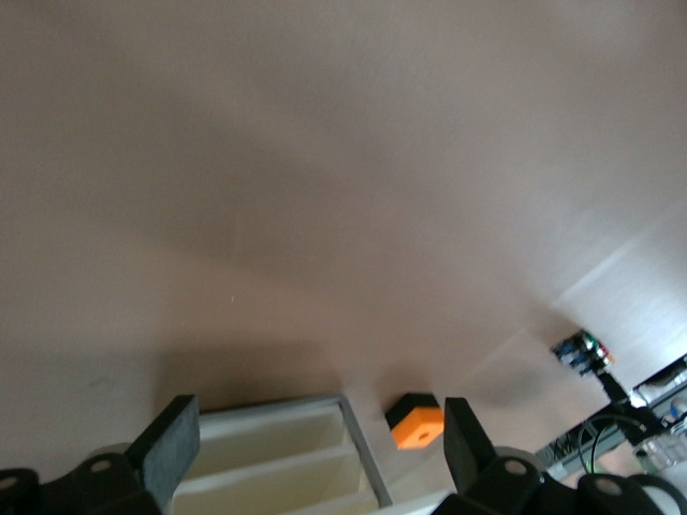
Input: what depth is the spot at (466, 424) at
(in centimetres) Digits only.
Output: 13.1
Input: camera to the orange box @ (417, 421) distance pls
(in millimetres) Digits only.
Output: 713
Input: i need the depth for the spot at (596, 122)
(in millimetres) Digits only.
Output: 453
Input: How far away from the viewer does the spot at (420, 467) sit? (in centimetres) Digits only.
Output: 104.2
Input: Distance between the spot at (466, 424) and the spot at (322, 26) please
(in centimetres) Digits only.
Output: 28.2
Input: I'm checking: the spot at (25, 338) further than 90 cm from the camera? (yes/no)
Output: no
